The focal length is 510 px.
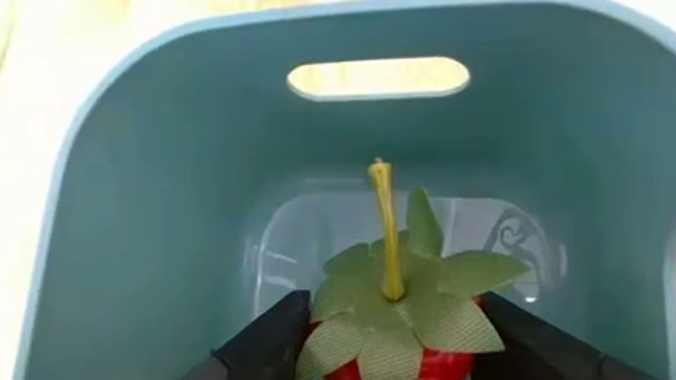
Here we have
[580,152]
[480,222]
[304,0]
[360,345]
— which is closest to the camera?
[360,345]

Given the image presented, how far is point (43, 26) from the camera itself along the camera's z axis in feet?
0.601

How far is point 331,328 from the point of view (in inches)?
3.34

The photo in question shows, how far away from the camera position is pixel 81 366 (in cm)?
9.2

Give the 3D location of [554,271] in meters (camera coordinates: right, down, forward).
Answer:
(0.051, 0.019, 0.120)

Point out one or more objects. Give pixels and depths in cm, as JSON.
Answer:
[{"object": "teal tupperware", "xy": [146, 157], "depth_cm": 10.3}]

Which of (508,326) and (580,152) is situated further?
(580,152)

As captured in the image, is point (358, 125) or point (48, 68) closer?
point (358, 125)

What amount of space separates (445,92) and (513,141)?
0.073 ft

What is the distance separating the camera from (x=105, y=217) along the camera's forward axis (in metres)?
0.097

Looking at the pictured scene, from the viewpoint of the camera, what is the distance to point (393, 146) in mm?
125

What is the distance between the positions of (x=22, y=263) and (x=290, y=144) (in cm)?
9.9

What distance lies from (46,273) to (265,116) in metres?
0.053

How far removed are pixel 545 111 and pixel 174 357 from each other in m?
0.095

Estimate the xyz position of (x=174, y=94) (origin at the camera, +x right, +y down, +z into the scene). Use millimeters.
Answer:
(-32, -18, 100)

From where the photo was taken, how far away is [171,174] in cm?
11.1

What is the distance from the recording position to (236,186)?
13.0 cm

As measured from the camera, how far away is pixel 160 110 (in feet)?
0.332
